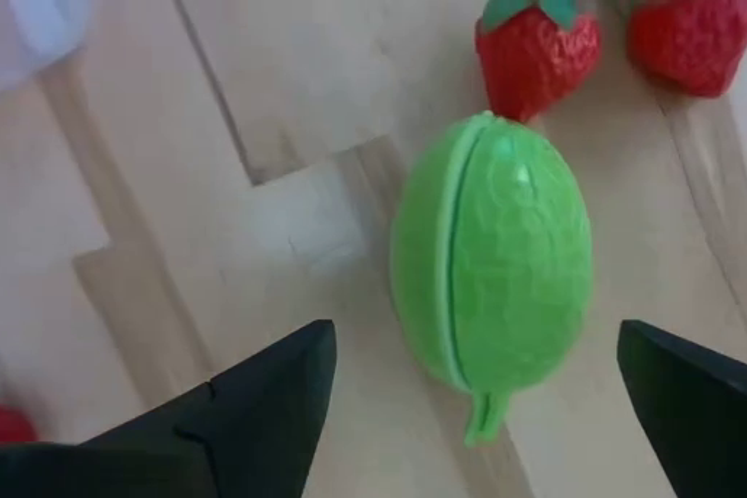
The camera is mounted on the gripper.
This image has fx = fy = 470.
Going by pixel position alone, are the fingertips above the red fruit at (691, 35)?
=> No.
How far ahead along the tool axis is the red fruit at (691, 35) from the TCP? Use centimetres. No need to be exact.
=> In the pointing direction, the distance still to close between the jaws and the red fruit at (691, 35) is 4 cm.
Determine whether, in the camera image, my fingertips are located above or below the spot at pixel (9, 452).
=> The fingertips appear above the spot at pixel (9, 452) in the camera image.
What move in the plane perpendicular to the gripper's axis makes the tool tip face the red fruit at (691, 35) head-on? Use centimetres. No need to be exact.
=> In its own frame, the gripper should go toward the red fruit at (691, 35) by 5 cm to the right and 7 cm up.
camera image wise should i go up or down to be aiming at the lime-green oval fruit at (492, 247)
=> To face the lime-green oval fruit at (492, 247) head-on, the arm should shift in its camera frame up.
